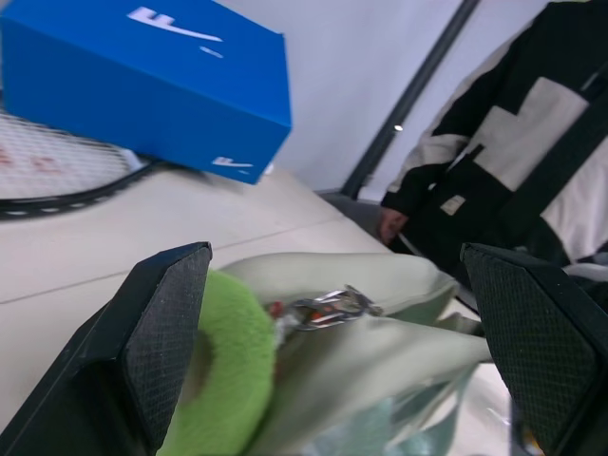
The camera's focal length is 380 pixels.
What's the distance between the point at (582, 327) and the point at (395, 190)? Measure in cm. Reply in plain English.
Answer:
The real-world distance between the point at (582, 327) and the point at (395, 190) is approximately 85.5 centimeters.
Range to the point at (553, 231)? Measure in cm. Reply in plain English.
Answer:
Relative to the camera, the point at (553, 231) sits at a depth of 71.0 centimeters.
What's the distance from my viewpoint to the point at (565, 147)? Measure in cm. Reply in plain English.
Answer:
In camera coordinates, the point at (565, 147) has a depth of 68.8 centimeters.
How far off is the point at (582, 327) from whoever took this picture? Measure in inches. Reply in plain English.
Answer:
The camera sees the point at (582, 327) at a depth of 2.4 inches.
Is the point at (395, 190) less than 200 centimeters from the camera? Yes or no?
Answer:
yes
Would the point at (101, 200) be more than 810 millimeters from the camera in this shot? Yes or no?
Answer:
no
